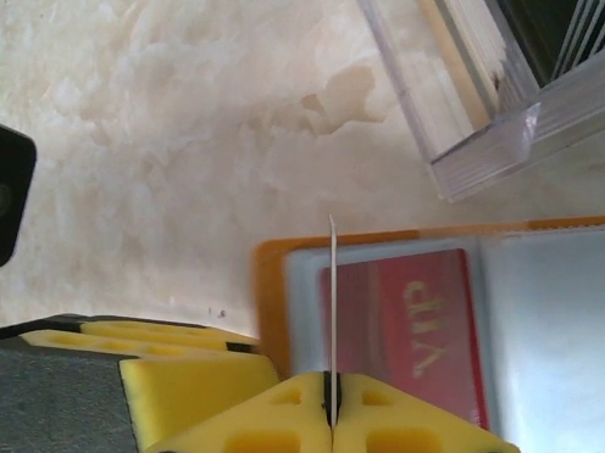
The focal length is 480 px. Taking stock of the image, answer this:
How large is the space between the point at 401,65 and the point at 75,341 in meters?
0.150

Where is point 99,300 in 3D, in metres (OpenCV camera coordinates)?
(-0.142, 0.052, 0.345)

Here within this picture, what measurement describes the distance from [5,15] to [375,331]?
1.645 feet

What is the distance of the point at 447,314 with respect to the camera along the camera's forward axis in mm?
146

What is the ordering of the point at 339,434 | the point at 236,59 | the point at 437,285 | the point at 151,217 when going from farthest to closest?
the point at 151,217 > the point at 236,59 > the point at 437,285 > the point at 339,434

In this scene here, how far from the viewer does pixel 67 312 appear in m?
0.377

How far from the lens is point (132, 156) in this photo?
0.318 metres

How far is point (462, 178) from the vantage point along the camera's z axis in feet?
0.569

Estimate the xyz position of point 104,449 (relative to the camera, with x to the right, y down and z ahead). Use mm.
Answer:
(-42, 48, 105)

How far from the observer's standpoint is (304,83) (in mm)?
223

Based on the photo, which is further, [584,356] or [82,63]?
[82,63]

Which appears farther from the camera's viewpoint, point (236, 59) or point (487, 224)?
point (236, 59)

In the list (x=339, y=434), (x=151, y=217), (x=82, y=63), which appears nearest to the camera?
(x=339, y=434)

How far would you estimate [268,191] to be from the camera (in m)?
0.238

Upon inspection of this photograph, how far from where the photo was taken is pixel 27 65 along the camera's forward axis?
0.427 m

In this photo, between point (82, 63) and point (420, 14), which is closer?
point (420, 14)

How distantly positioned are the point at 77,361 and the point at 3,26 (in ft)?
1.580

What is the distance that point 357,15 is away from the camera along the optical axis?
0.203m

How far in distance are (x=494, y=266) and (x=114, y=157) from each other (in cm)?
26.4

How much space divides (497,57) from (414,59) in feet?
0.259

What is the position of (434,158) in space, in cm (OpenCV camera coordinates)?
(5.1, -2.6, 18.1)

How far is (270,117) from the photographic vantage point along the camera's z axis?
0.777 ft

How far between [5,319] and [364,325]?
44.5 centimetres
